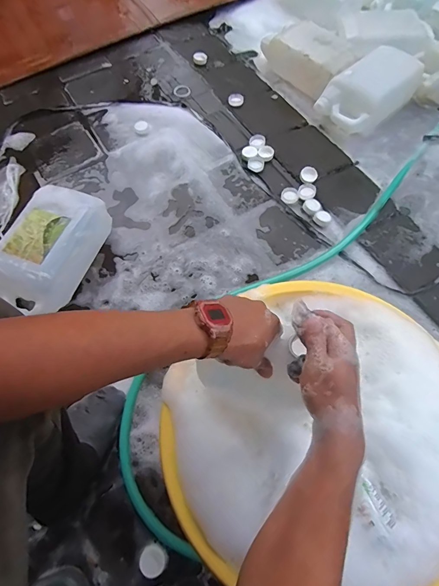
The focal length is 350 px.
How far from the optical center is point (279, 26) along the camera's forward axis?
1.338m

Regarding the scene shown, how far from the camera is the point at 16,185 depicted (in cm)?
101.5

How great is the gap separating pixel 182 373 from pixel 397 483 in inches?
13.68

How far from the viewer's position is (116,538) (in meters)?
0.624

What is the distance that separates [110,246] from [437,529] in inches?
33.28

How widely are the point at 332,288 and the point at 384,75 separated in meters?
0.797

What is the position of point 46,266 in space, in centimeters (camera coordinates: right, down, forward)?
(-37.5, -5.7, 75.0)

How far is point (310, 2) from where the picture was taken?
1.316m

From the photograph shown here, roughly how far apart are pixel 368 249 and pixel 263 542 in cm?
70.5

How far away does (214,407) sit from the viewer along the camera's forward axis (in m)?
0.541

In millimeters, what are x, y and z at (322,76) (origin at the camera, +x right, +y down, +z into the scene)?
(318, -669, 1068)

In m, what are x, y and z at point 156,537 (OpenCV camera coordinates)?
(-0.113, 0.437, 0.618)

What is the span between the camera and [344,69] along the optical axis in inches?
41.31

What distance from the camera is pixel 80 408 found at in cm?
70.4

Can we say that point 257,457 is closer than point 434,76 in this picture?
Yes

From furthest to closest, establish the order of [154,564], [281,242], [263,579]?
[281,242], [154,564], [263,579]

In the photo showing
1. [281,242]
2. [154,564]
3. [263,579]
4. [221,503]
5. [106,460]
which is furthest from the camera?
[281,242]

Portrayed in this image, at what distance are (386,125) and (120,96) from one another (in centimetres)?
89.8

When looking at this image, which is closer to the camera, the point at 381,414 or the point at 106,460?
the point at 381,414

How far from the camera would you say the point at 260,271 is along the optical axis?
84.7 centimetres

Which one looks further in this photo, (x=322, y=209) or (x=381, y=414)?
(x=322, y=209)

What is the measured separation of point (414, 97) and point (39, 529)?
151.7cm

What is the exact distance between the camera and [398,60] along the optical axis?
41.89 inches
